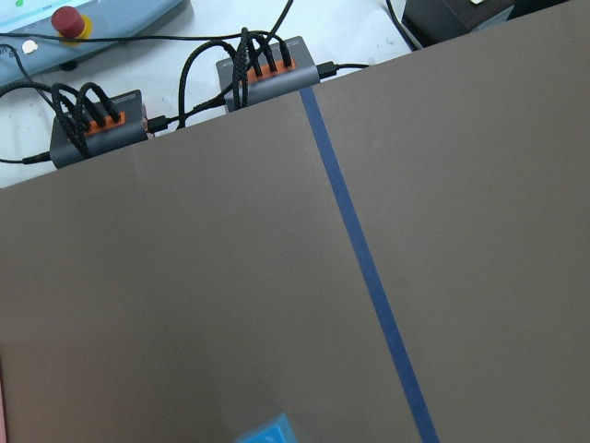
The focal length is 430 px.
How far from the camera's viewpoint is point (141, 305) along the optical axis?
288 millimetres

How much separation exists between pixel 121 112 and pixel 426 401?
1.199ft

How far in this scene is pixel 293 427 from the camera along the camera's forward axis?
0.262 meters

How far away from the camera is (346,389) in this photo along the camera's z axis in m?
0.265

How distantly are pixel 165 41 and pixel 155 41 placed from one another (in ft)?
0.037

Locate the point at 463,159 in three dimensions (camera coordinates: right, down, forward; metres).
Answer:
(0.118, -0.043, 0.301)

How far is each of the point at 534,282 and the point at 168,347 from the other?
0.242 meters

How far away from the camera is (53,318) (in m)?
0.289

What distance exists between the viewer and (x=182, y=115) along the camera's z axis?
414 millimetres

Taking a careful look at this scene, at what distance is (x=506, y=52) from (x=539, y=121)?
61 millimetres

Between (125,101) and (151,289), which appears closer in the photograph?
(151,289)

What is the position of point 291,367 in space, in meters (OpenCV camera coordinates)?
(-0.003, 0.094, 0.271)

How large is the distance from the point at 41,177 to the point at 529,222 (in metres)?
0.351

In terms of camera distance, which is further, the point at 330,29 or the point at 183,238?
the point at 330,29

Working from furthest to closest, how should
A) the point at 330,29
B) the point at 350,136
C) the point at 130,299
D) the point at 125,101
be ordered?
the point at 330,29 > the point at 125,101 > the point at 350,136 > the point at 130,299

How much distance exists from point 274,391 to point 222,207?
0.128m

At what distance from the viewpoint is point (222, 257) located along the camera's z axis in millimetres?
293

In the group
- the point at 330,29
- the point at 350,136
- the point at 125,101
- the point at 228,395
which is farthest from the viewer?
the point at 330,29

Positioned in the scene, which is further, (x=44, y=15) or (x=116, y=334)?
(x=44, y=15)

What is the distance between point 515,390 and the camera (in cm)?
26.0

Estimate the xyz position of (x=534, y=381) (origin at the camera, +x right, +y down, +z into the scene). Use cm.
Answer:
(14.6, 9.9, 26.1)

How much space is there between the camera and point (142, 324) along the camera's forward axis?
0.933 feet

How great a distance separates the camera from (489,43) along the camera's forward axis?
1.064ft
